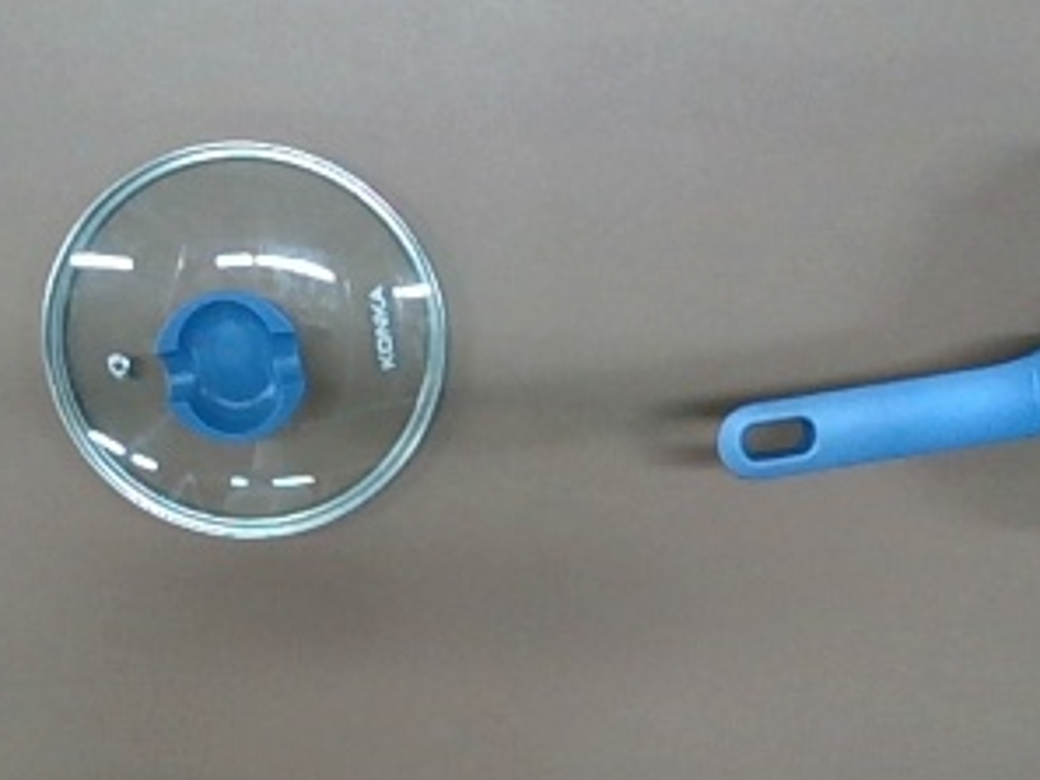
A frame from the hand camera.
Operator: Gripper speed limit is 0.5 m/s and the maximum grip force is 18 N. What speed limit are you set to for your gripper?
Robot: My gripper speed limit is 0.5 m/s.
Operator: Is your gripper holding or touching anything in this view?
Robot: No gripper fingers are visible, and nothing is seen being held or touched.
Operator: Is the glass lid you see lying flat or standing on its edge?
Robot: Lying flat
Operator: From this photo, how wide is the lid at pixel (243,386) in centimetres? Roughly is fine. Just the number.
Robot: 17
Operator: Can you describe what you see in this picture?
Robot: A round clear glass lid with a blue knob and KONKA printed on it lies on a plain grey-brown surface, with a blue handle reaching in from the right edge.
